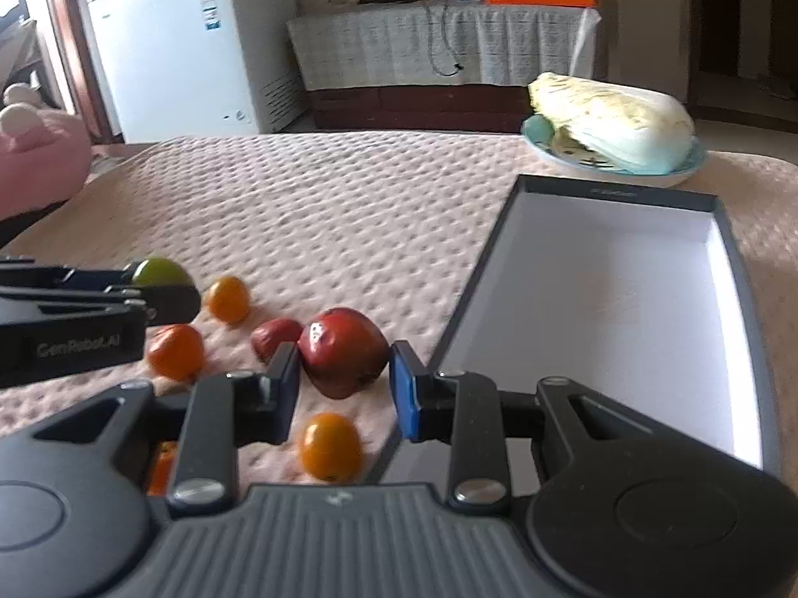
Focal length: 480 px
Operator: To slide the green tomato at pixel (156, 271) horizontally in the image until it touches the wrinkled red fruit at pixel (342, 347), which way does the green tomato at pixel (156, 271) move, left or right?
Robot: right
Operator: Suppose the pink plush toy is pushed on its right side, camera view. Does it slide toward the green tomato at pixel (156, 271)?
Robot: no
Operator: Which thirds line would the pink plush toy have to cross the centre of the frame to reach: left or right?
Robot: right
